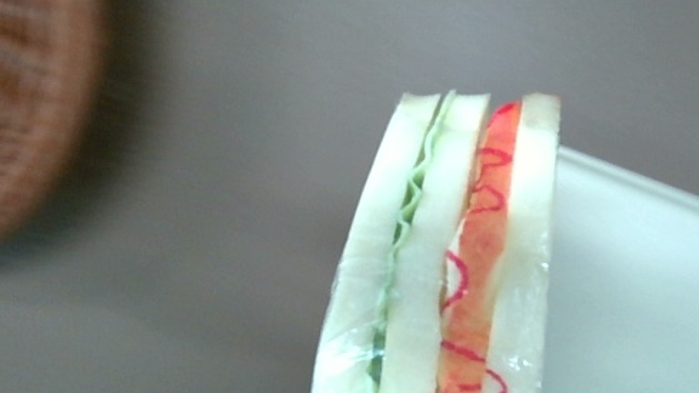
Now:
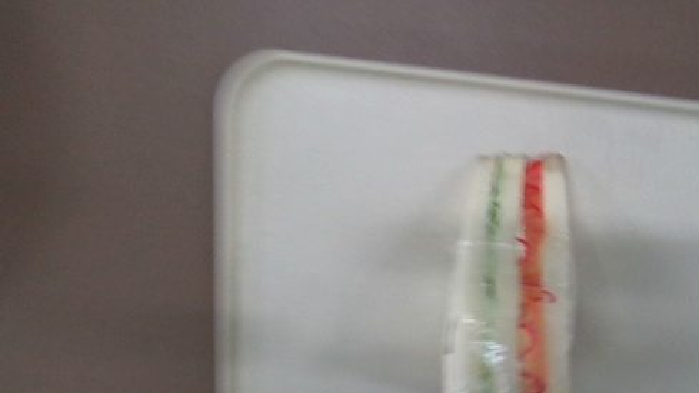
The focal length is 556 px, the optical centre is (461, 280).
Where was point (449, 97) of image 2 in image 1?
[659, 211]
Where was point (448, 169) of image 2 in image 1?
[637, 274]
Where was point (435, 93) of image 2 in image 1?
[647, 204]
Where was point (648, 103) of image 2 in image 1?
out of view
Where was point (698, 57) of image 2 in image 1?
out of view
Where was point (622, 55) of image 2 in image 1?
out of view
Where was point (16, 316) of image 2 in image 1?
[165, 311]
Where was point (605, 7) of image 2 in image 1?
out of view
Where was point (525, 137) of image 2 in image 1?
out of view
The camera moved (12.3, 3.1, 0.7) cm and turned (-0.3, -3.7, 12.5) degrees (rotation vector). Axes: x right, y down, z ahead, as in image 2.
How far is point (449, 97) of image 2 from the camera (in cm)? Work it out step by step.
Same point in image 1: (659, 211)
Lens distortion: small
Corrected for the turn = (659, 211) rotated by (0.3, 3.7, -12.5) degrees = (680, 160)
Disparity in x = 680 - 449 = 231 px
Pixels from centre = 680 - 461 = 219 px
Depth = (focal length * move right - pixels from centre * move ahead) / disparity = (556 * 12.3 - 219 * 0.7) / 231 = (6838.8 - 153.3) / 231 = 6685.5 / 231 = 28.9 cm
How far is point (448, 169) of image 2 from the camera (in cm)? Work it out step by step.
Same point in image 1: (637, 274)
Lens distortion: small
Corrected for the turn = (637, 274) rotated by (0.3, 3.7, -12.5) degrees = (671, 228)
Disparity in x = 671 - 448 = 223 px
Pixels from centre = 671 - 461 = 210 px
Depth = (focal length * move right - pixels from centre * move ahead) / disparity = (556 * 12.3 - 210 * 0.7) / 223 = (6838.8 - 147) / 223 = 6691.8 / 223 = 30.0 cm
